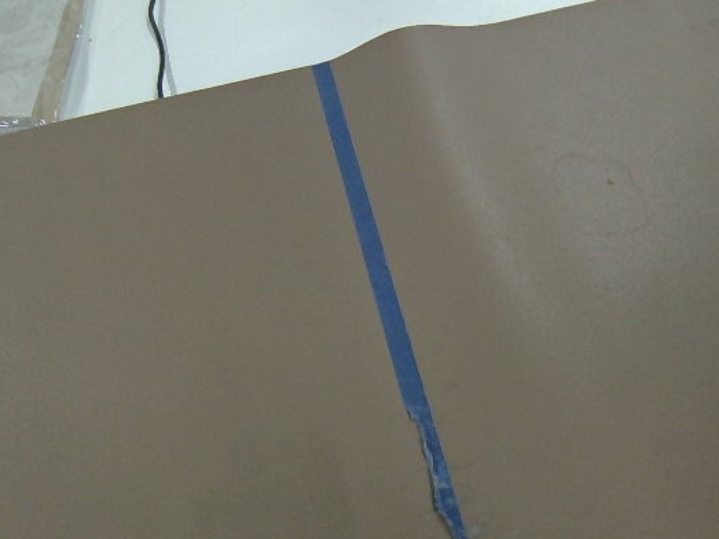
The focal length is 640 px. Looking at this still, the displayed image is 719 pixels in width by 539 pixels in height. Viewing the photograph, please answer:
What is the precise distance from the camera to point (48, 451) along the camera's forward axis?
0.905 feet

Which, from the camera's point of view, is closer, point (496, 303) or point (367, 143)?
point (496, 303)

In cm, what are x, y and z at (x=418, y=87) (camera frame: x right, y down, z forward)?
(3.2, -9.7, 34.2)

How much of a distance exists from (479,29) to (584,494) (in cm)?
25.0

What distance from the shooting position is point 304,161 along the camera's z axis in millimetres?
329

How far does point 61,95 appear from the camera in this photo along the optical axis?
489mm

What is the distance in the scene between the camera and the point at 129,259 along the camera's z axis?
0.31 metres

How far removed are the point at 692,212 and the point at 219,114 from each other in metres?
0.24

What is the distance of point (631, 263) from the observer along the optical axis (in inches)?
11.35

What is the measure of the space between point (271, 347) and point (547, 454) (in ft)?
0.41

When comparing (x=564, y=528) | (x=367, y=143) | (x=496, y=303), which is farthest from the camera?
(x=367, y=143)

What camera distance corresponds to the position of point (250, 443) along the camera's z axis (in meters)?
0.27

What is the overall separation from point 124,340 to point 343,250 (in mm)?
108

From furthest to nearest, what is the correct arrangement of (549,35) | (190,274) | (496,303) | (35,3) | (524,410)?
(35,3), (549,35), (190,274), (496,303), (524,410)

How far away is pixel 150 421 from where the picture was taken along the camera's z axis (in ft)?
0.91

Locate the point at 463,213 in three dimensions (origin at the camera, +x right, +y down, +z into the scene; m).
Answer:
(0.050, -0.027, 0.307)

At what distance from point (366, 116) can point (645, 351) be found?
0.589 feet

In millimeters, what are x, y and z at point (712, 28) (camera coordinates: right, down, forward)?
(194, -132, 345)

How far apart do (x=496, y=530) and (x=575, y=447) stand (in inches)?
1.81

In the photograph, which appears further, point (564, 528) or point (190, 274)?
point (190, 274)

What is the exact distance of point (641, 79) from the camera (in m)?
0.33

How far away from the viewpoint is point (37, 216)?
1.080ft
